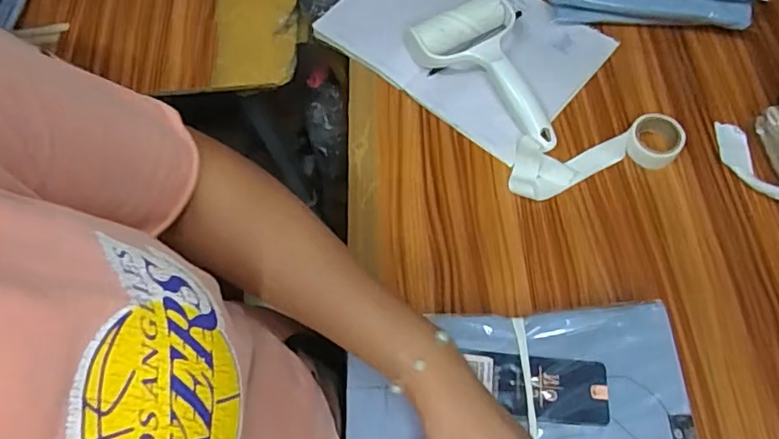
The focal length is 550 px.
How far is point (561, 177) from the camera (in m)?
0.519
